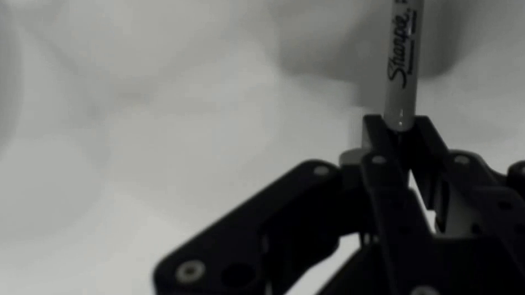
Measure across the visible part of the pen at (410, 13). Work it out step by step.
Physical size: about 1.1 cm
Opposite edges: (392, 12), (422, 15)
Apparent size = sqrt((422 - 392)^2 + (15 - 12)^2) = 30 px
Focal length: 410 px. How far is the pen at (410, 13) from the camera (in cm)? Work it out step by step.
Depth = focal length * physical size / apparent size = 410 * 1.1 / 30 = 15.0 cm
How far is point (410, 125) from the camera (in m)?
0.158
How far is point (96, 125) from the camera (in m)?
0.209
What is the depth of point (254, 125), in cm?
20.8
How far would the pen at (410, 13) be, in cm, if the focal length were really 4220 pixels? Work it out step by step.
Depth = focal length * physical size / apparent size = 4220 * 1.1 / 30 = 154.7 cm
